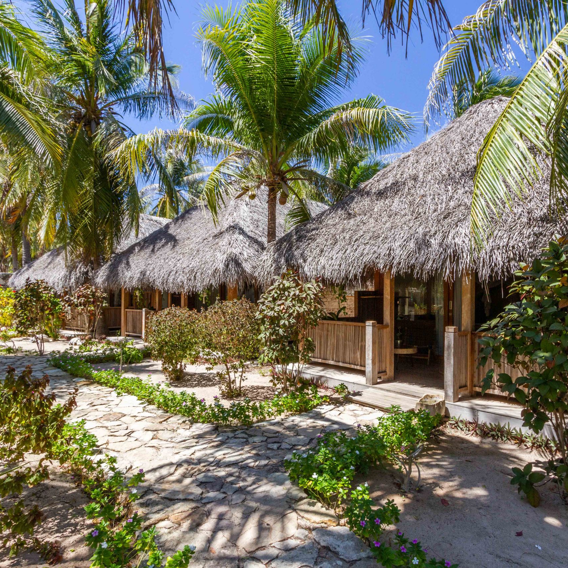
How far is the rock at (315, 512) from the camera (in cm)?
310.7
